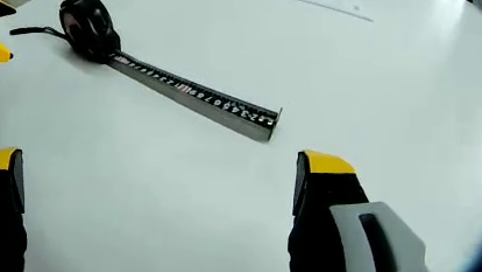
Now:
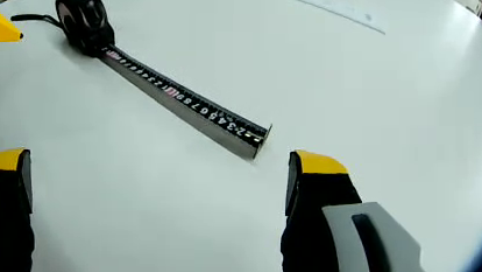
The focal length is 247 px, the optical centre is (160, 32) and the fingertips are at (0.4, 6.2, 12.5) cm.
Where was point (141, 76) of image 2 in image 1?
[152, 77]
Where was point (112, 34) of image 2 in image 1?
[118, 40]
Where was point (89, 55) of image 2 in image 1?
[96, 62]
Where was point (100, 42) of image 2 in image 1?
[107, 49]
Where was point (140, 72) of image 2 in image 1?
[150, 74]
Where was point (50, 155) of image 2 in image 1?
[52, 163]
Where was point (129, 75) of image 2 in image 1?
[140, 77]
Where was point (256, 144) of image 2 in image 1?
[270, 126]
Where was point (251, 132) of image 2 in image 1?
[264, 116]
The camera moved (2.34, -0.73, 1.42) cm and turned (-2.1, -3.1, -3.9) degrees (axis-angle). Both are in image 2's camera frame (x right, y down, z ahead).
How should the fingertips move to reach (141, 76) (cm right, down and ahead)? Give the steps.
Match in image 1: (152, 77)
Lens distortion: small
Corrected for the turn = (152, 77) rotated by (2.1, 3.1, 3.9) degrees = (163, 67)
Parallax in x = 163 - 141 = 22 px
Pixels from centre = 163 - 160 = 3 px
Depth = (focal length · move right - pixels from centre · move ahead) / parallax = (247 · 2.34 - 3 · 1.42) / 22 = (577.98 - 4.26) / 22 = 573.72 / 22 = 26.1 cm
Right of the camera = (x - centre x) · depth / focal length = (141 - 160) · 26.1 / 247 = -2.0 cm
Down from the camera = (y - centre y) · depth / focal length = (76 - 32) · 26.1 / 247 = 4.6 cm
Offset = (right, down, depth) - fingertips = (-2.0, 4.6, 26.1) - (0.4, 6.2, 12.5) = (-2.4, -1.6, 13.6) cm
Between the fingers? no
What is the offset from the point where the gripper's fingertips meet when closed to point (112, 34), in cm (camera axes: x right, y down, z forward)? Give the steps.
Match in image 1: (118, 40)
Lens distortion: small
Corrected for the turn = (118, 40) rotated by (2.1, 3.1, 3.9) degrees = (132, 29)
Parallax in x = 132 - 112 = 20 px
Pixels from centre = 132 - 160 = -28 px
Depth = (focal length · move right - pixels from centre · move ahead) / parallax = (247 · 2.34 - (-28) · 1.42) / 20 = (577.98 - (-39.76)) / 20 = 617.74 / 20 = 30.9 cm
Right of the camera = (x - centre x) · depth / focal length = (112 - 160) · 30.9 / 247 = -6.0 cm
Down from the camera = (y - centre y) · depth / focal length = (34 - 32) · 30.9 / 247 = 0.3 cm
Offset = (right, down, depth) - fingertips = (-6.0, 0.3, 30.9) - (0.4, 6.2, 12.5) = (-6.4, -5.9, 18.4) cm
Between the fingers? no
